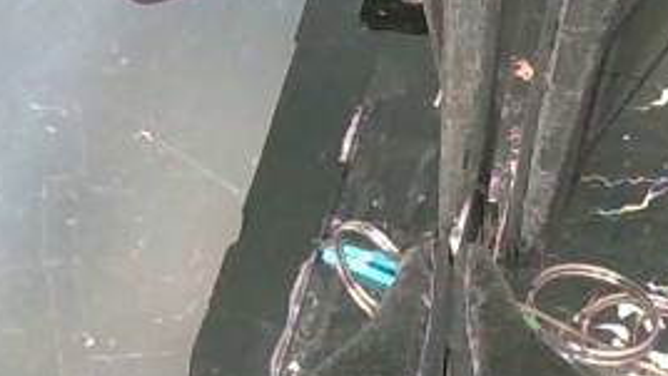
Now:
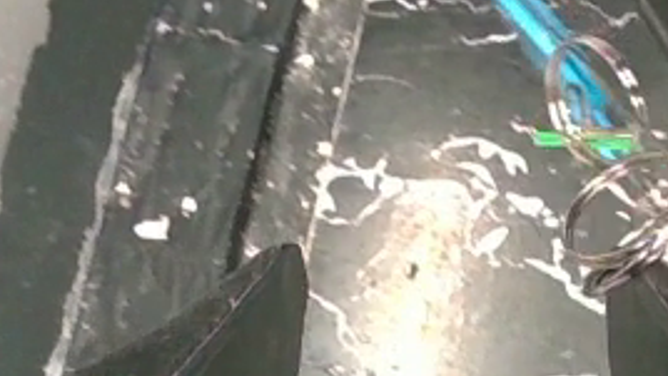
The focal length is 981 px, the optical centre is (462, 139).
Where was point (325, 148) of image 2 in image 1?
hidden
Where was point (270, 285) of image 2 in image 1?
on the gripper
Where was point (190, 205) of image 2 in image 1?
out of view
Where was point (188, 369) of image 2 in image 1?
on the gripper
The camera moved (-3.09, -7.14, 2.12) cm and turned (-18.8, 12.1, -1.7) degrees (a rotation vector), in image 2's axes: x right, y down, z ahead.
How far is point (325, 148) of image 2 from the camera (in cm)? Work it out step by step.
In image 1: hidden, so can't triangulate
Depth ≈ 42.7 cm
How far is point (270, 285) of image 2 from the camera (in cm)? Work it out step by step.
In image 1: it moves with the camera, so can't triangulate
Depth ≈ 12.8 cm
